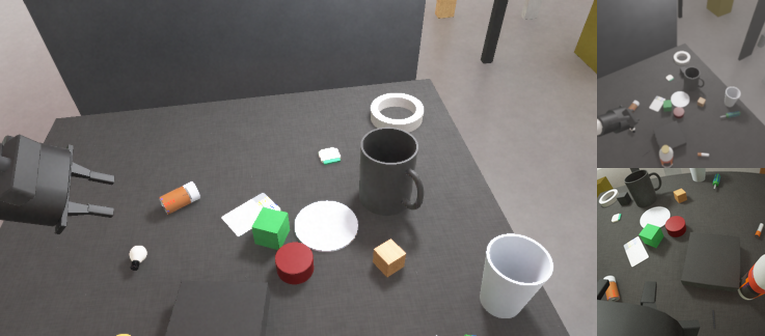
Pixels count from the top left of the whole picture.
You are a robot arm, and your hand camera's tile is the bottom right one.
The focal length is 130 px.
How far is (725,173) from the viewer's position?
49.1 cm

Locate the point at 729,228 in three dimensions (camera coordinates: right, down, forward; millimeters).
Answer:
(139, -63, 346)

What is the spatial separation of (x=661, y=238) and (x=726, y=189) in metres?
0.314

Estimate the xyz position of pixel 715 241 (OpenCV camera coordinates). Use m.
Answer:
(0.081, -0.024, 0.292)

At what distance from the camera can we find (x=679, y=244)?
344 mm

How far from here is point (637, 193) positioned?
1.260 ft

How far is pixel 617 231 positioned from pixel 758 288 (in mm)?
431

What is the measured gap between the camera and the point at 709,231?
1.151 feet

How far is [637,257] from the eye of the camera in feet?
1.122

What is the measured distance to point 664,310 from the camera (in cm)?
26.6

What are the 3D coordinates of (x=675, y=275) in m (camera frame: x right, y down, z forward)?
(-0.011, 0.057, 0.303)

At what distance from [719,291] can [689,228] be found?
19.0cm

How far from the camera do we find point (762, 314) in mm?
229

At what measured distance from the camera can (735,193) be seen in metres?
0.416

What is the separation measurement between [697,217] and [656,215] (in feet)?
0.432

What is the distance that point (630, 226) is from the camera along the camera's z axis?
15.97 inches
